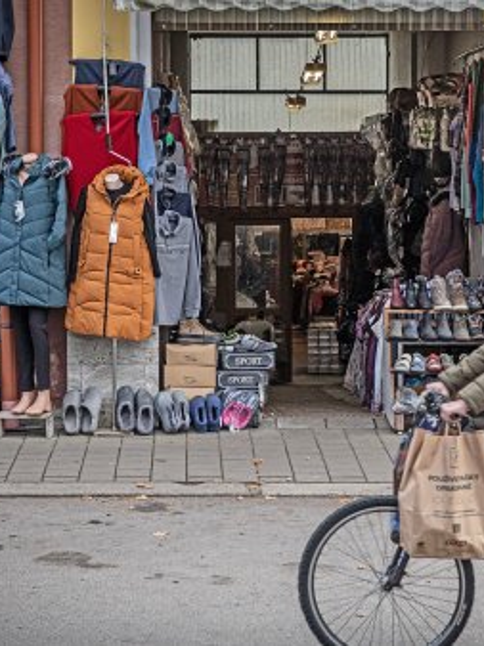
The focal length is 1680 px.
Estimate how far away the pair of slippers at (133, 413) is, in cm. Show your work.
Edge pixels: (138, 387), (138, 434)
Physical size ≈ 34.4 cm
Apparent size = 434 − 387 = 47 px
Distance from the camera = focal length × physical size / apparent size = 1680 × 34.4 / 47 = 1229.6 cm
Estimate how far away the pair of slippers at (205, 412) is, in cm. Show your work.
Edge pixels: (210, 393), (210, 431)
Physical size ≈ 28.9 cm
Apparent size = 431 − 393 = 38 px
Distance from the camera = focal length × physical size / apparent size = 1680 × 28.9 / 38 = 1277.7 cm
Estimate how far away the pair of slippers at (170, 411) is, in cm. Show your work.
Edge pixels: (172, 390), (172, 432)
Physical size ≈ 31.5 cm
Apparent size = 432 − 390 = 42 px
Distance from the camera = focal length × physical size / apparent size = 1680 × 31.5 / 42 = 1260.0 cm
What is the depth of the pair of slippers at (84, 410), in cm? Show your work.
Edge pixels: (90, 386), (90, 434)
Physical size ≈ 35.1 cm
Apparent size = 434 − 386 = 48 px
Distance from the camera = focal length × physical size / apparent size = 1680 × 35.1 / 48 = 1228.5 cm
